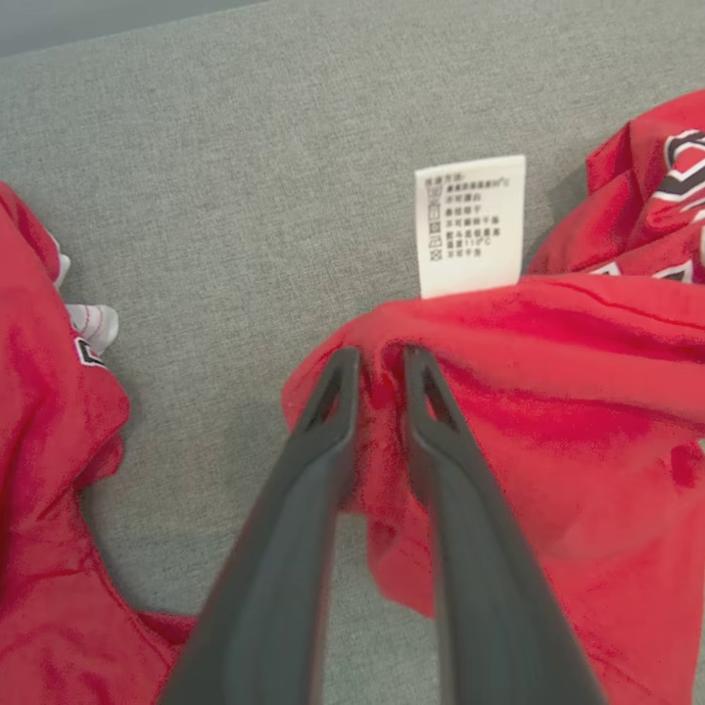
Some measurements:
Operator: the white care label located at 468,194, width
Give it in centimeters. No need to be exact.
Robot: About 3 cm.
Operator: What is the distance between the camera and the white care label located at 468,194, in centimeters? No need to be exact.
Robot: About 11 cm.
